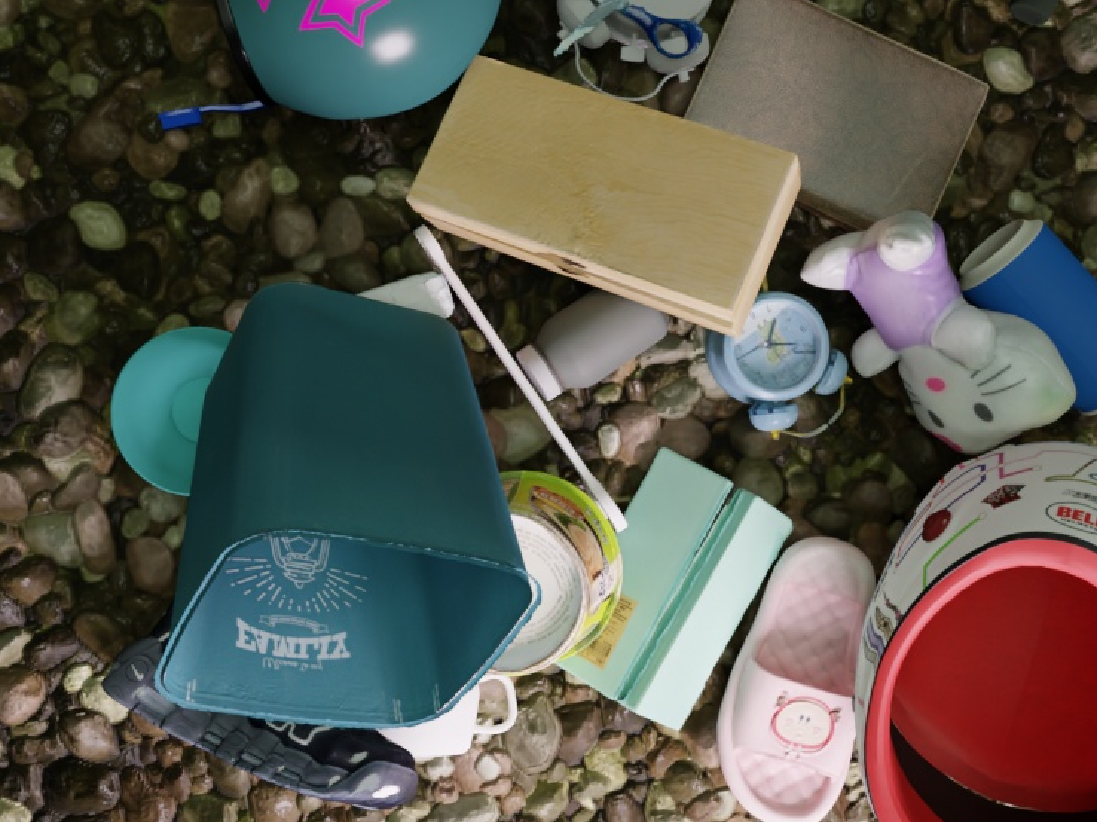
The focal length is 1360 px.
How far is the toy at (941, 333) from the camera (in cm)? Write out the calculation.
Edge pixels: (835, 236), (1029, 430)
True size across the line of sight ≈ 20.2 cm
Apparent size = sqrt((1029 - 835)^2 + (430 - 236)^2) = 274 px
Distance from the camera = focal length * true size / apparent size = 1360 * 20.2 / 274 = 100.3 cm
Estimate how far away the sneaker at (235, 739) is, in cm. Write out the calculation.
Edge pixels: (127, 647), (407, 803)
True size across the line of sight ≈ 22.5 cm
Apparent size = sqrt((407 - 127)^2 + (803 - 647)^2) = 321 px
Distance from the camera = focal length * true size / apparent size = 1360 * 22.5 / 321 = 95.3 cm
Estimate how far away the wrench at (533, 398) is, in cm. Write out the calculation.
Edge pixels: (419, 228), (624, 531)
True size across the line of sight ≈ 27.5 cm
Apparent size = sqrt((624 - 419)^2 + (531 - 228)^2) = 366 px
Distance from the camera = focal length * true size / apparent size = 1360 * 27.5 / 366 = 102.2 cm
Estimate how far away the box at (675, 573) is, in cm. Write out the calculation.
Edge pixels: (730, 480), (611, 699)
True size across the line of sight ≈ 19.0 cm
Apparent size = sqrt((730 - 611)^2 + (699 - 480)^2) = 249 px
Distance from the camera = focal length * true size / apparent size = 1360 * 19.0 / 249 = 103.8 cm
